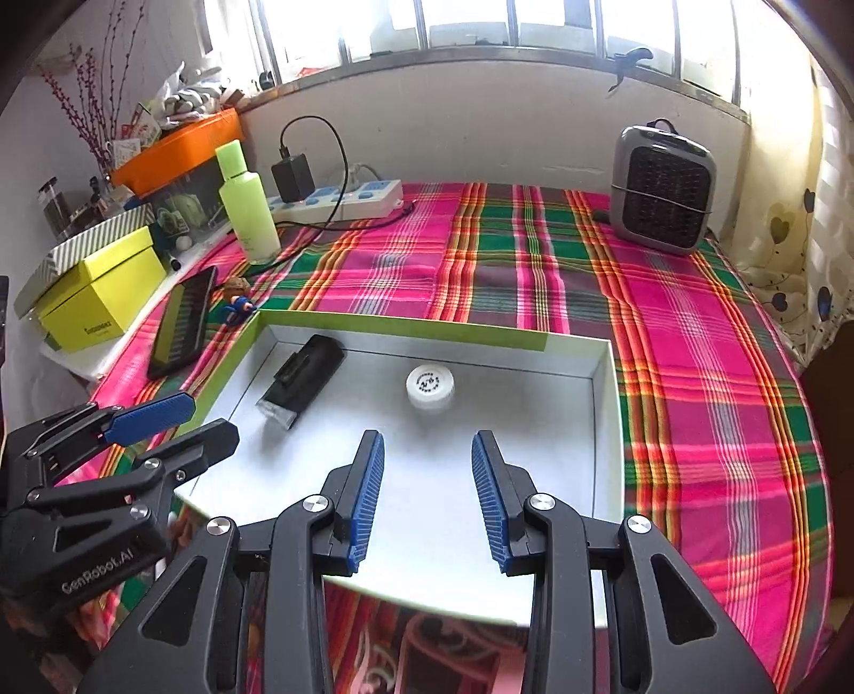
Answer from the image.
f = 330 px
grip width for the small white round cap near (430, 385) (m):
0.026
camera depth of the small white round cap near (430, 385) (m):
0.180
